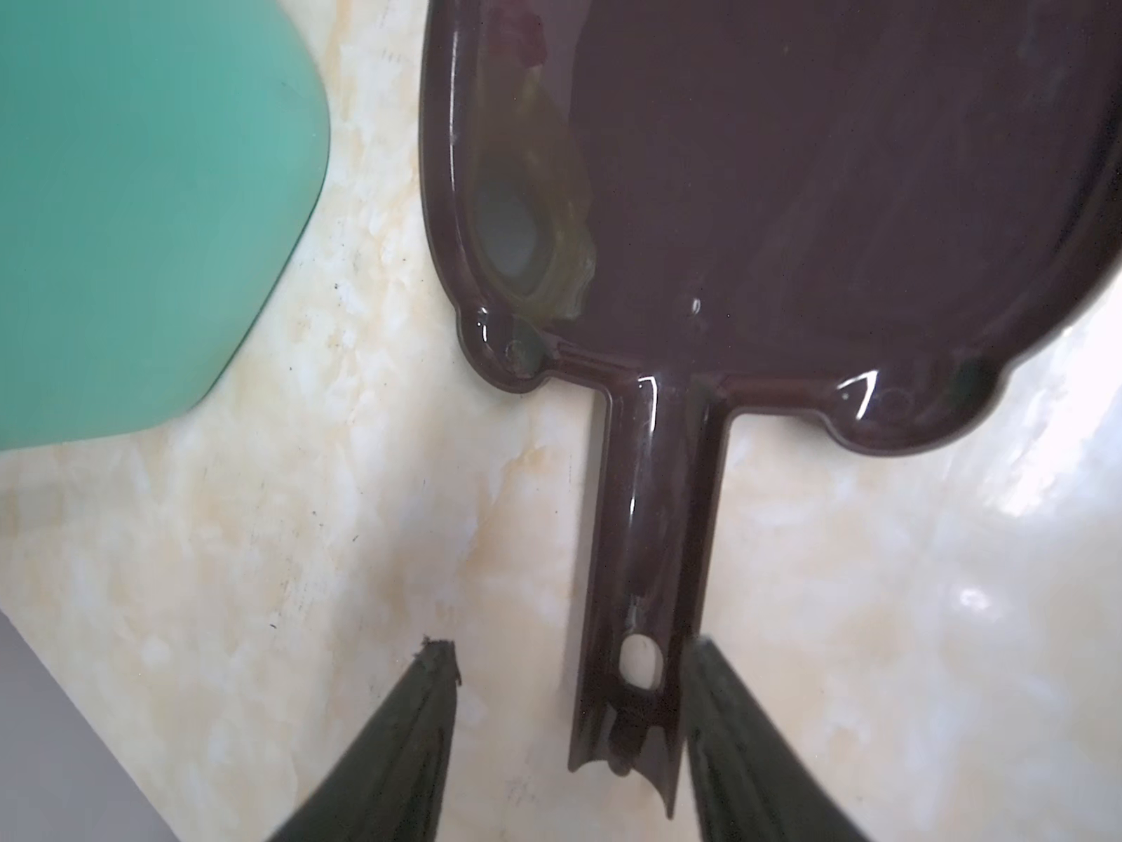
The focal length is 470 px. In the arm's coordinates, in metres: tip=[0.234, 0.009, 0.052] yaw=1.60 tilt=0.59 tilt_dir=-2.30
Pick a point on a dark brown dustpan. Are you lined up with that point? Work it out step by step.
Dark brown dustpan: at (759, 205)
Where the gripper would land: (624, 586)
Offset right in the image: about 0.033 m
Offset up in the image: about 0.093 m
Image right, in the arm's axes = (cos(yaw), sin(yaw)) = (cos(1.60), sin(1.60)) = (-0.029, 1.000)
Image up, in the arm's axes = (-sin(yaw), cos(yaw)) = (-1.000, -0.029)
Move = offset right * image right + offset up * image up = 0.033 * (-0.029, 1.000) + 0.093 * (-1.000, -0.029) = (-0.094, 0.030) m
Goal = tip + move = (0.234, 0.009) + (-0.094, 0.030) = (0.140, 0.039) m
Distance to move = sqrt((-0.094)^2 + 0.030^2) = 0.099 m
Lined up (within 0.02 m)? 0.099 >= 0.02, so no
